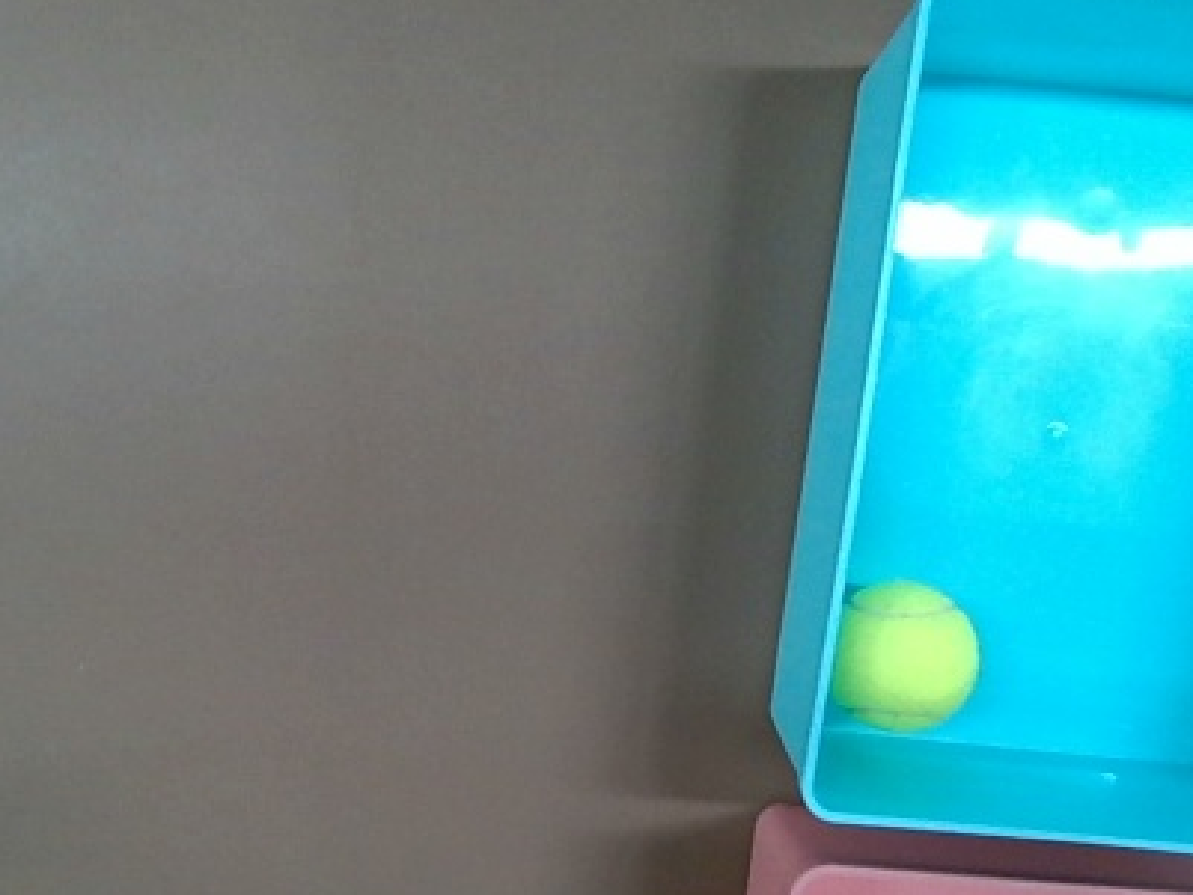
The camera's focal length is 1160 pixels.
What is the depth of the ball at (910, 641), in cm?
50.7
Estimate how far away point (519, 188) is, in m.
0.509
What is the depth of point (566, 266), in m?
0.514
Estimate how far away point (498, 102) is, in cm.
50.3
